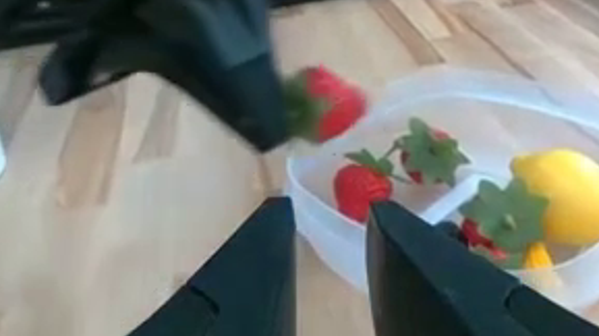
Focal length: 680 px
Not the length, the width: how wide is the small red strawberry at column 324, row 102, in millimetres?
Just about 33mm.

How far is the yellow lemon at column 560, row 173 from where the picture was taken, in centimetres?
That's 31.9cm.

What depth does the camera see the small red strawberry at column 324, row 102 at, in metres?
0.268m, roughly.

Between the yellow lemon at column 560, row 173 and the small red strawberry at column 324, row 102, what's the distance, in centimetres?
About 13.0cm apart.

